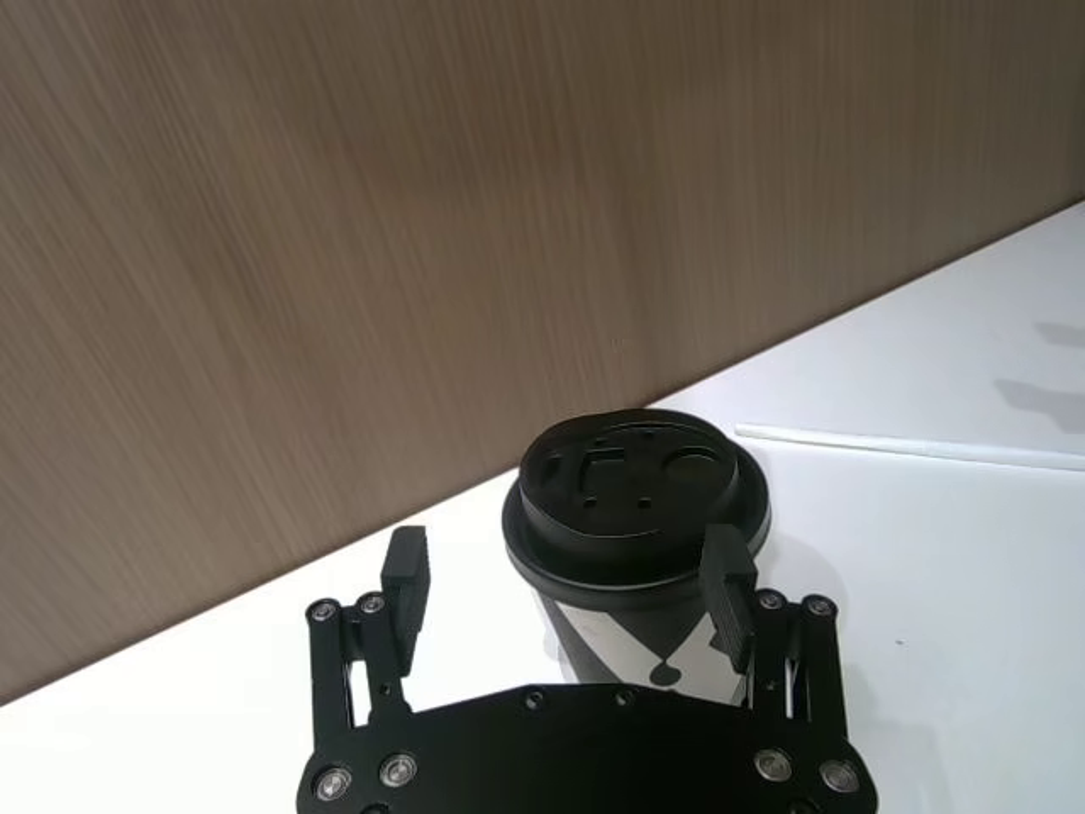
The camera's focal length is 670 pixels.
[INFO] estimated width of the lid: 7.8 centimeters
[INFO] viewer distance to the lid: 19.3 centimeters
